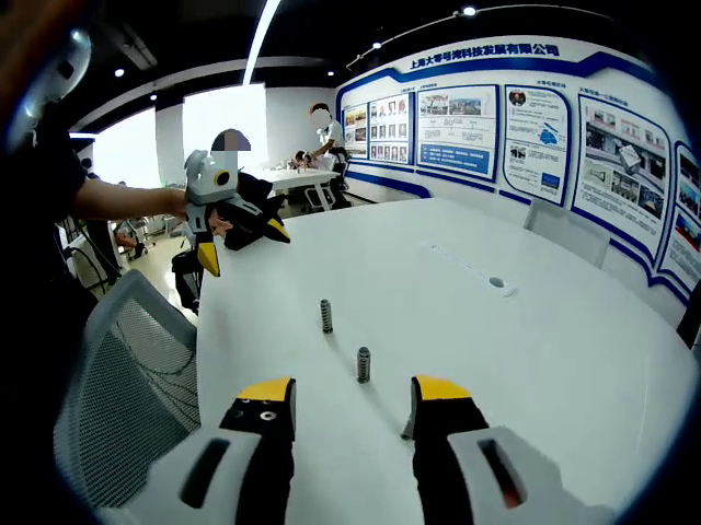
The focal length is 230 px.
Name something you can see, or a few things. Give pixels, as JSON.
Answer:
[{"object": "mesh chair", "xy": [119, 360]}]

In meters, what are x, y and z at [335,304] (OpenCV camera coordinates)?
(-0.033, 0.060, 0.406)

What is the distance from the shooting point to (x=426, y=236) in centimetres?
68.3

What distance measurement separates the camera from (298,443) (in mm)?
192

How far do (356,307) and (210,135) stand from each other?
4.610 meters

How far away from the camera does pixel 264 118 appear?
3476mm

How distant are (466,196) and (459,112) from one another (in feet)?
3.191

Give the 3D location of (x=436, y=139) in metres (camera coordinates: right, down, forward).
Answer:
(0.973, -1.566, 2.305)

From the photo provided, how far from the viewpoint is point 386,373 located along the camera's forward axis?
0.912 feet

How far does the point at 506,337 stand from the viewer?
12.34 inches

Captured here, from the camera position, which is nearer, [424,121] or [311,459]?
[311,459]

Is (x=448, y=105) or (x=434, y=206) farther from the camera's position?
(x=448, y=105)

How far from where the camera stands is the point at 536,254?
59.5 cm

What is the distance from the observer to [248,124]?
338.3 cm

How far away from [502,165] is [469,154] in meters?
0.413

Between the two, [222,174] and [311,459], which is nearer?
[311,459]

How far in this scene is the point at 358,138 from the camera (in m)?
3.711

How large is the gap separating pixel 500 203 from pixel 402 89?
2061mm
